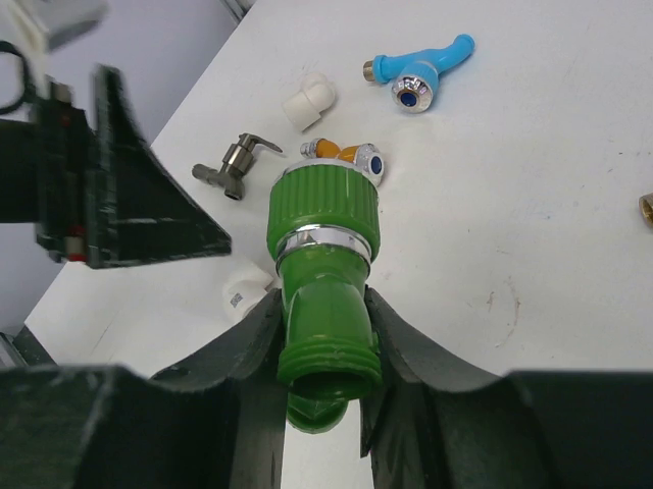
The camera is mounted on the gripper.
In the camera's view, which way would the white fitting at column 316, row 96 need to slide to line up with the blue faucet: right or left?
right
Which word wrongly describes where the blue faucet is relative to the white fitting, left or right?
left
